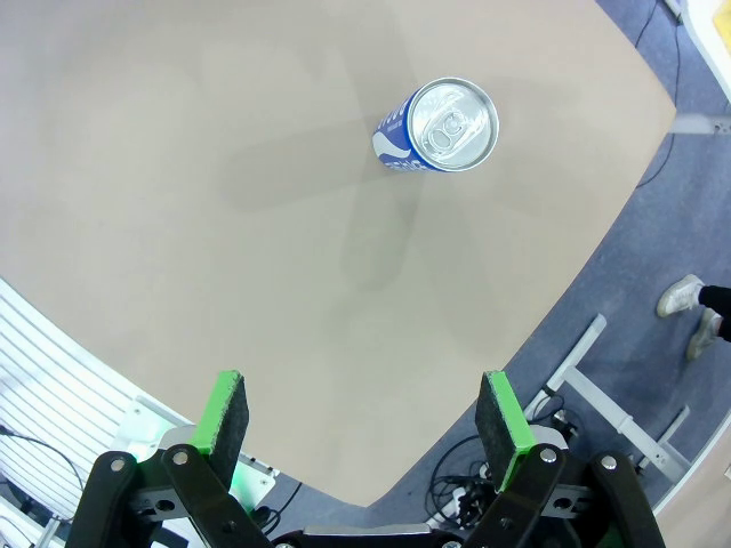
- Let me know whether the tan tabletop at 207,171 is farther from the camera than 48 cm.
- No
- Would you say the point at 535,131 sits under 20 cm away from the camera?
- No
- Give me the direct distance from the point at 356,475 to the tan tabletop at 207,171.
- The distance is about 34.7 cm.
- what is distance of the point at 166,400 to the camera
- I'd estimate 37.0 cm.
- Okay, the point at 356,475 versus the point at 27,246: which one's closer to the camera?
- The point at 27,246 is closer to the camera.
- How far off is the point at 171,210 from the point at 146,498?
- About 29.3 cm, straight-line.
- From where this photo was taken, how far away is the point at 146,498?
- Looks like 8.0 cm.
